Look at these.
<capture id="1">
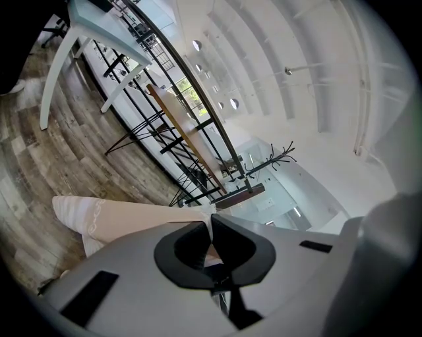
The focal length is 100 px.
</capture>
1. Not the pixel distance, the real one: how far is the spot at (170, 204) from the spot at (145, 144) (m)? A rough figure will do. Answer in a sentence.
I get 0.84 m.
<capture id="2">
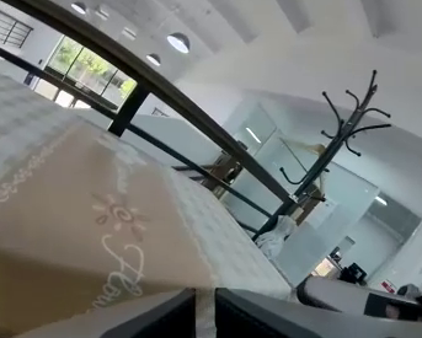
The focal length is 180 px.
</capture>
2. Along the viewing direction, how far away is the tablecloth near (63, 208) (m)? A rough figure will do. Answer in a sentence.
It's about 0.19 m away.
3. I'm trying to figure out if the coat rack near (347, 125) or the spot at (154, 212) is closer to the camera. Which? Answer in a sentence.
The spot at (154, 212) is in front.
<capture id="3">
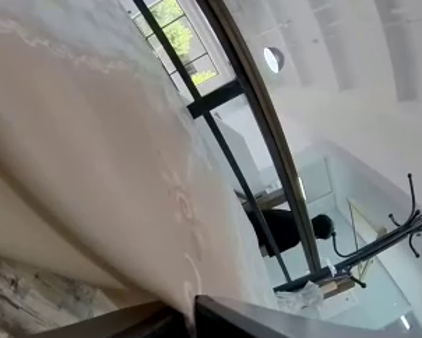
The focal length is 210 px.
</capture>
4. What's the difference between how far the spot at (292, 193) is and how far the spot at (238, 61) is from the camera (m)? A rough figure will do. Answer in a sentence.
Depth difference is 0.18 m.
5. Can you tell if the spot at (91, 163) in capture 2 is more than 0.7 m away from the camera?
Nope
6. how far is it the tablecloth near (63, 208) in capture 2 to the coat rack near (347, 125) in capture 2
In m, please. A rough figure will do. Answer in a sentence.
They're about 1.02 m apart.
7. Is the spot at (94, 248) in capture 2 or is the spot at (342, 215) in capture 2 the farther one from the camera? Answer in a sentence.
The more distant is the spot at (342, 215) in capture 2.
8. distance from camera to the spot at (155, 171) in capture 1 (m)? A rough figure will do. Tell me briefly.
About 1.18 m from the camera.
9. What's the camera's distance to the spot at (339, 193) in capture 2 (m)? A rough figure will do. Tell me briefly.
Depth: 2.89 m.
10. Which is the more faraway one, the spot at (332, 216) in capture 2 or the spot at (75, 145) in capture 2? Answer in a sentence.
The spot at (332, 216) in capture 2 is the more distant one.
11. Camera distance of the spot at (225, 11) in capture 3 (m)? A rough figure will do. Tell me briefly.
Maybe 0.53 m.
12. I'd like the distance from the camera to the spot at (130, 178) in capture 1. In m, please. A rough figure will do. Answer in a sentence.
I'd say 0.81 m.
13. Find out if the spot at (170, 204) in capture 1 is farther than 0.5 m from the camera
Yep
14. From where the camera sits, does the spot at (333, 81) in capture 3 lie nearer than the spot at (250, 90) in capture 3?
Nope
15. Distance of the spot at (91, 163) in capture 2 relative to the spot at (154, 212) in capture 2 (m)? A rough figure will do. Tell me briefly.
Roughly 0.16 m in a straight line.
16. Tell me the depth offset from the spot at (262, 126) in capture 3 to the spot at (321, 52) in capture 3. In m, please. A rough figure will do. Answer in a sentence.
It's 2.34 m farther away.
